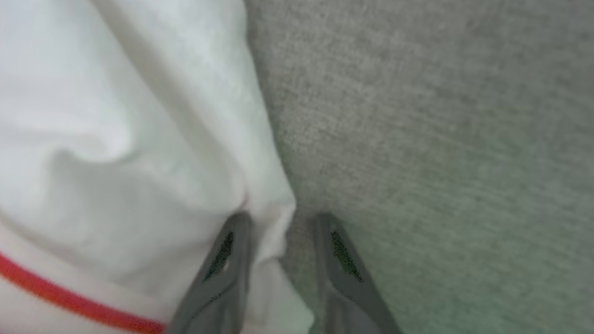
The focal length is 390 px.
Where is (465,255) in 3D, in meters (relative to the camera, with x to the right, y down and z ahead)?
(0.038, 0.020, 0.088)

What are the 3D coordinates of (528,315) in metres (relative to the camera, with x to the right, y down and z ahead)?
(0.052, 0.033, 0.087)

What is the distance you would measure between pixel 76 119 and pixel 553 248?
4.06 inches

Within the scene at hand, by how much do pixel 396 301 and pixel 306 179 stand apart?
3.6 centimetres

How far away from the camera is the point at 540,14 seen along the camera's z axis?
0.084 meters

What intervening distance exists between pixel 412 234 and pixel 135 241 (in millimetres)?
62

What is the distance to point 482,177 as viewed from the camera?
3.42 inches

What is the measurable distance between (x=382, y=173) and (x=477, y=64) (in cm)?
3.0

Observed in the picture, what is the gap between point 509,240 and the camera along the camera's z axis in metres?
0.087

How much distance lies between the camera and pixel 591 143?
84 mm

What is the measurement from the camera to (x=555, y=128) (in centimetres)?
8.5

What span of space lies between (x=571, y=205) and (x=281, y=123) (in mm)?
66

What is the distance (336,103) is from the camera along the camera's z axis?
0.091 meters

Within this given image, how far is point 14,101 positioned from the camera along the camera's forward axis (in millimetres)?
76

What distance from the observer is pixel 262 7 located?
92 millimetres

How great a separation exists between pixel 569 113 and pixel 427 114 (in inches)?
1.13

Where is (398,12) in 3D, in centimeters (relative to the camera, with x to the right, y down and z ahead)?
(2.2, -3.3, 8.8)

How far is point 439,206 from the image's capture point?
0.088 m
